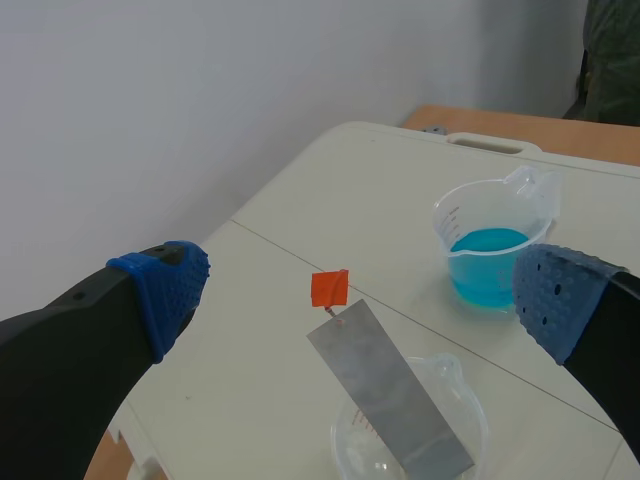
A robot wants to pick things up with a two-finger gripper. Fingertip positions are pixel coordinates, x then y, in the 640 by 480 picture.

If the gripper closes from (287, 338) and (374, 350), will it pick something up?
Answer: No

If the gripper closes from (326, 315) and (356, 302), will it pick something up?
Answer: No

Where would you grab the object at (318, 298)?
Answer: [[330, 345], [350, 275]]

